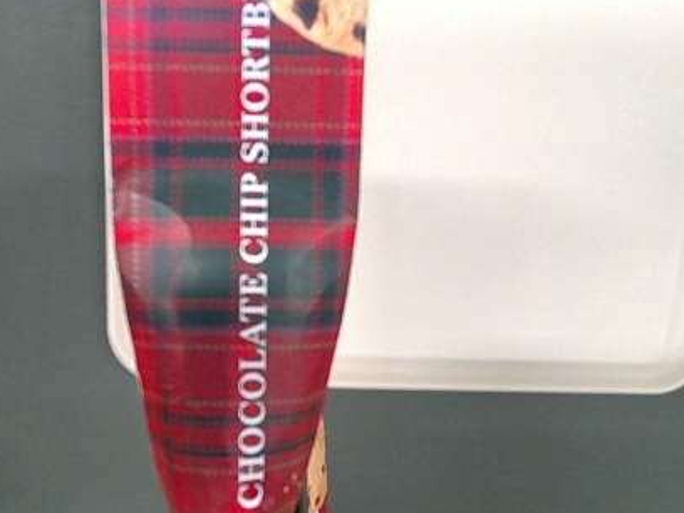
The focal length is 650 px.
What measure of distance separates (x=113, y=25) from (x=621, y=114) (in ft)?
1.254

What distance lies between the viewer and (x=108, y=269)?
0.389 m

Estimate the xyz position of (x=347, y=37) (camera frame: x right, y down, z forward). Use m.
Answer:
(0.001, -0.034, 0.103)

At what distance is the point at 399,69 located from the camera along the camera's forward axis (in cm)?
39.3

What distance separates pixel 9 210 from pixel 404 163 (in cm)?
24.0

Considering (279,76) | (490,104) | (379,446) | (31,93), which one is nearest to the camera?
(279,76)

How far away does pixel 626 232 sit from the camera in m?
0.429

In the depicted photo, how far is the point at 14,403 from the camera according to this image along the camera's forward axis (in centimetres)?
39.4

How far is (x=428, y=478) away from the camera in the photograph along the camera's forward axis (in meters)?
0.441

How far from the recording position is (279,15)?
3.87 inches

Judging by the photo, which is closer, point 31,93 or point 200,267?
point 200,267

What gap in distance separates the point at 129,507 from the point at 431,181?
289 mm

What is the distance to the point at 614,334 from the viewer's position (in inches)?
17.35

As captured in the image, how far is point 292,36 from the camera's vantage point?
10.0 centimetres

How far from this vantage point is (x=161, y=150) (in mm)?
98

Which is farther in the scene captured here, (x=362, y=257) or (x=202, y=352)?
(x=362, y=257)

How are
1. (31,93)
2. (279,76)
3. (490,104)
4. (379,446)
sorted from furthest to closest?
(379,446)
(490,104)
(31,93)
(279,76)

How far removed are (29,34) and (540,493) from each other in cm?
43.9

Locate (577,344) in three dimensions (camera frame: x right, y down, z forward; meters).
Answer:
(0.154, 0.058, 0.439)

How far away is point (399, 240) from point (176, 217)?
0.316 meters

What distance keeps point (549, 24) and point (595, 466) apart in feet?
0.959

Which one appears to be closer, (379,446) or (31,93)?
(31,93)

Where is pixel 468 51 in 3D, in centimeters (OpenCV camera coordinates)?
(7.4, -12.1, 39.6)
